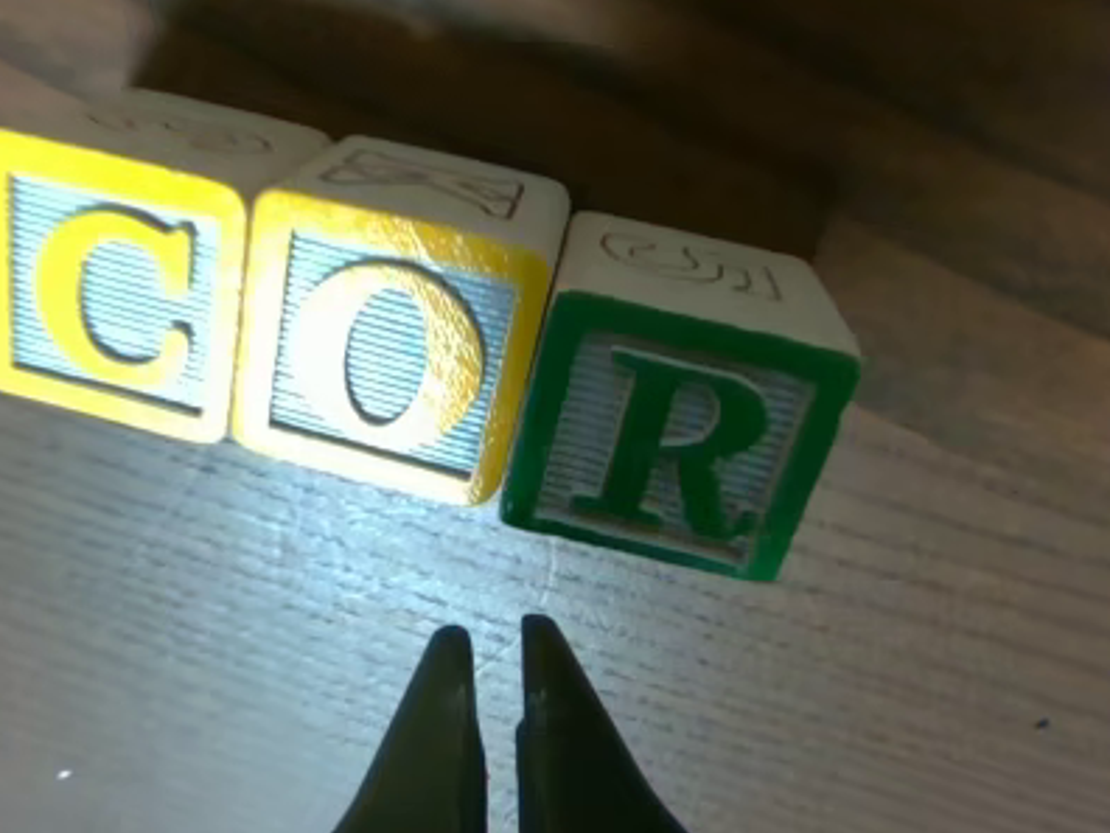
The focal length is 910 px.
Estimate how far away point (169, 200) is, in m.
0.090
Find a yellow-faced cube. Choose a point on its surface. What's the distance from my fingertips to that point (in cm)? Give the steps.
Where the fingertips would meet: pixel (467, 697), depth ~ 9.5 cm
Yellow-faced cube: pixel (402, 231), depth ~ 8.7 cm
Ahead = object depth - fingertip depth = 8.7 - 9.5 = -0.8 cm
Right of the fingertips ~ -0.6 cm
Down from the fingertips ~ -4.7 cm
Total distance = sqrt(ahead**2 + right**2 + down**2) = sqrt((-0.8)**2 + (-0.6)**2 + (-4.7)**2) = 4.8 cm
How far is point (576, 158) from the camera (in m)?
0.111
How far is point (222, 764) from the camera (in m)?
0.163
